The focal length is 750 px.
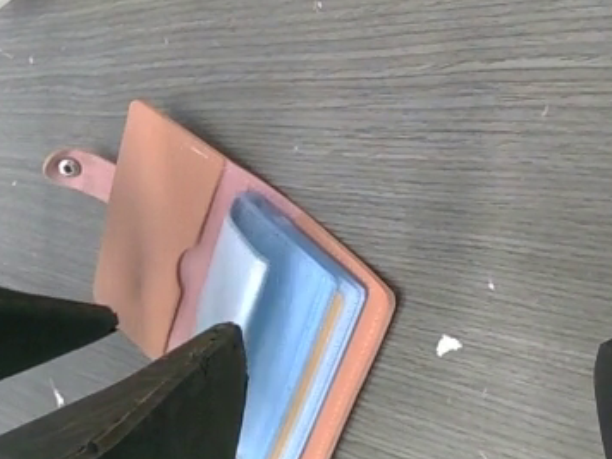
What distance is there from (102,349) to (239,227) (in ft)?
0.488

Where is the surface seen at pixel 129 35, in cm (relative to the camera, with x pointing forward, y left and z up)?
(36.7, 7.9, 9.0)

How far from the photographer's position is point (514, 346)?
0.222m

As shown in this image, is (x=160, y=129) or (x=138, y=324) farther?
(x=138, y=324)

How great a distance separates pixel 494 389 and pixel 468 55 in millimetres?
105

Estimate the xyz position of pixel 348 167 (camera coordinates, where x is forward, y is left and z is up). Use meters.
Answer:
(0.270, -0.016, 0.022)

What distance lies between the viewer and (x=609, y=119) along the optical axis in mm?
196

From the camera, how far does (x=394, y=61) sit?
0.251 m

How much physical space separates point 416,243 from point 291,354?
0.214 feet

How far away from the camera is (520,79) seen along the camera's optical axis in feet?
0.711

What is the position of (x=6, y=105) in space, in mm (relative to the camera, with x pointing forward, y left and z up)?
(466, 169, 71)

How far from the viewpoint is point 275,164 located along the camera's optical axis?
298 millimetres

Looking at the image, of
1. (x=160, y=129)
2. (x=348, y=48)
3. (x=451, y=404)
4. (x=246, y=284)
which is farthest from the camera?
(x=160, y=129)

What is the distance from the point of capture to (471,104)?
0.229 metres

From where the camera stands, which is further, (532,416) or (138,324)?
(138,324)

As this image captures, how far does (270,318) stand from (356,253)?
0.136ft

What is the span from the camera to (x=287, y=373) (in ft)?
0.910

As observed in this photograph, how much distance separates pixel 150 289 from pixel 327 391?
115mm

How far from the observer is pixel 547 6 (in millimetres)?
209

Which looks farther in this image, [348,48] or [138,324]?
[138,324]

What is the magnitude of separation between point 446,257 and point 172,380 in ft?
0.465

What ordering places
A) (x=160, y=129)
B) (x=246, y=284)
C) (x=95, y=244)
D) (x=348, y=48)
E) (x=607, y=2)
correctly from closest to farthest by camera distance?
(x=607, y=2) < (x=348, y=48) < (x=246, y=284) < (x=160, y=129) < (x=95, y=244)

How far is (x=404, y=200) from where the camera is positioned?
25.1 centimetres
